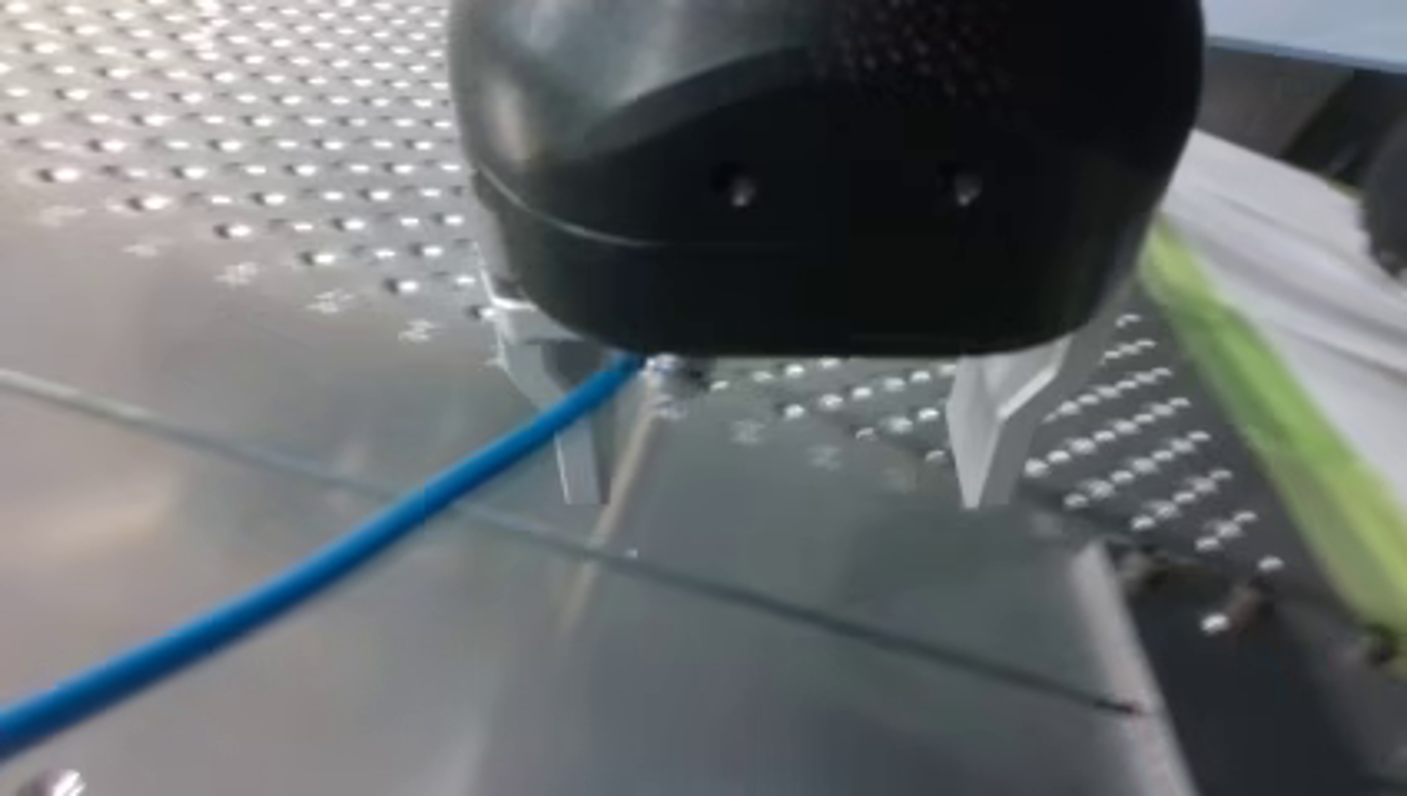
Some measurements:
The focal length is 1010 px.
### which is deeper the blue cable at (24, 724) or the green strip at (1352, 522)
green strip

